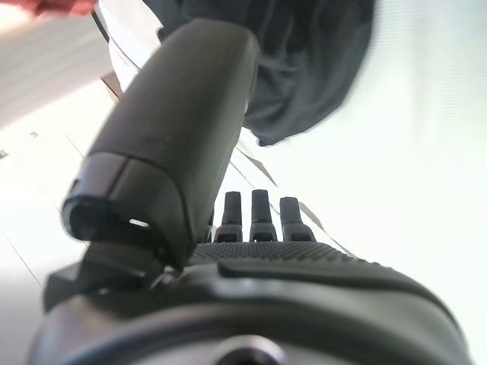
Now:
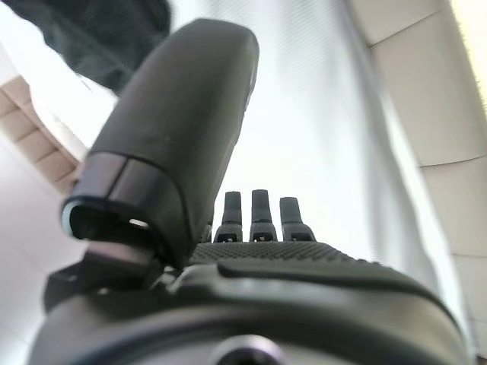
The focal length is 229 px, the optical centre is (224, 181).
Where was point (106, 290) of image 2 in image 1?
on the gripper
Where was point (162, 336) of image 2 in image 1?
on the gripper
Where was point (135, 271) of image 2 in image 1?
on the gripper
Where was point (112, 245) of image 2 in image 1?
on the gripper
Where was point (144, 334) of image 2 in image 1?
on the gripper
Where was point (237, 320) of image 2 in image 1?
on the gripper
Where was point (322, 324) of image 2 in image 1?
on the gripper
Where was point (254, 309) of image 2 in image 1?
on the gripper
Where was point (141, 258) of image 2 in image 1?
on the gripper
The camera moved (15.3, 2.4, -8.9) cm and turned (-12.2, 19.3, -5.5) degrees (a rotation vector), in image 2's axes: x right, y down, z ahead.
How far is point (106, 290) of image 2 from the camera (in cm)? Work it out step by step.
Same point in image 1: it moves with the camera, so can't triangulate
Depth by eye ≈ 4.7 cm
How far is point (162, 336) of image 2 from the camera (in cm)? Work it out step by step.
Same point in image 1: it moves with the camera, so can't triangulate
Depth by eye ≈ 4.1 cm
